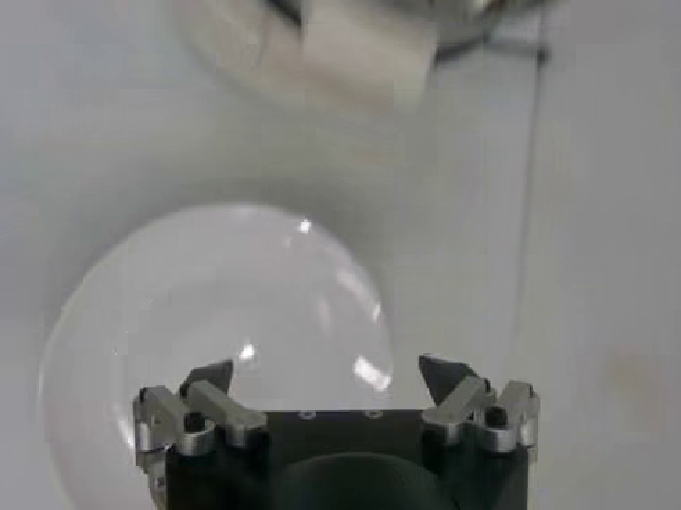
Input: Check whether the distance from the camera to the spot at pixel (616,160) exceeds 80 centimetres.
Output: No.
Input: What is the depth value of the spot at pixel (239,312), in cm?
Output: 41.4
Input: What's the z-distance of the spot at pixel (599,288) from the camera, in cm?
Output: 50.0
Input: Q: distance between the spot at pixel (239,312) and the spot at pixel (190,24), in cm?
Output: 26.0
